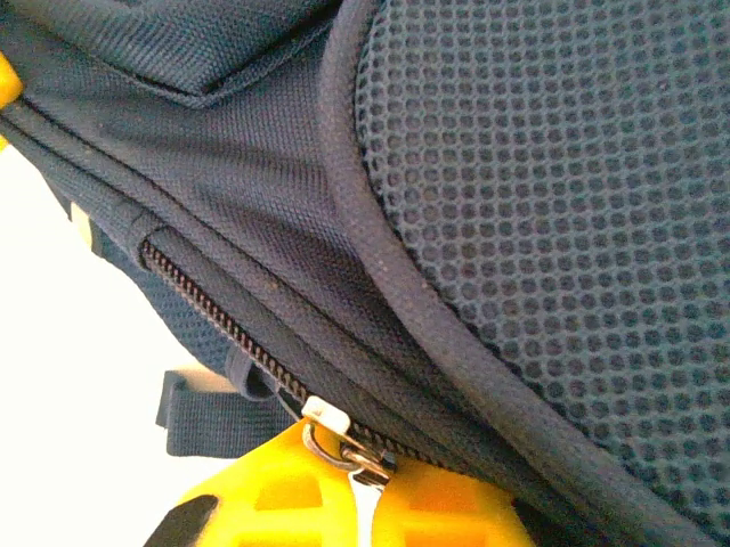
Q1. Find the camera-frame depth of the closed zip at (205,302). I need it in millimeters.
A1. 91 millimeters.

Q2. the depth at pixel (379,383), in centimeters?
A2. 7.8 centimeters.

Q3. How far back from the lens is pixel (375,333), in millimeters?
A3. 80 millimeters.

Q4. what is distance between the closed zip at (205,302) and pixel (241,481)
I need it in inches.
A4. 1.5 inches.

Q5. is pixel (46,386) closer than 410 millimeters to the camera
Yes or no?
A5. Yes.

